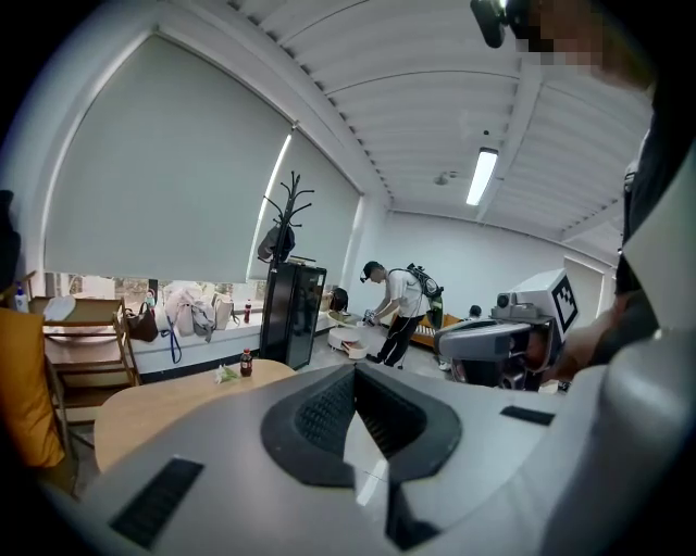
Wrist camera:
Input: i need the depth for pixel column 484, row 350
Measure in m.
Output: The depth is 0.123 m.
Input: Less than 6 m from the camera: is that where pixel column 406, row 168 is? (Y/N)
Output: Y
